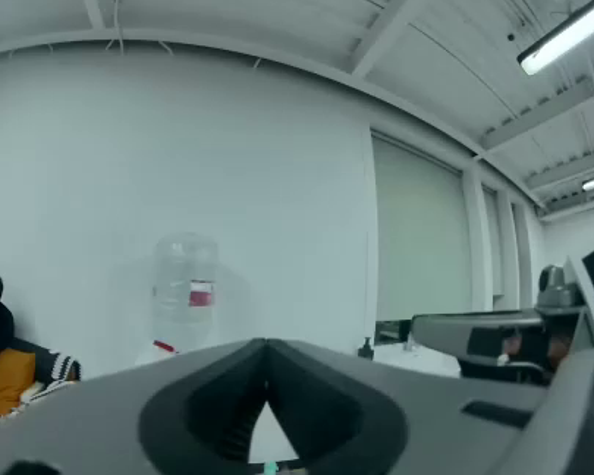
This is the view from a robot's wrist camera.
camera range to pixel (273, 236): 1.194 m
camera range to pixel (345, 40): 1.300 m
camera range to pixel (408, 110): 1.738 m
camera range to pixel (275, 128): 1.327 m
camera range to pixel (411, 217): 1.860 m
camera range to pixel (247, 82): 1.322 m
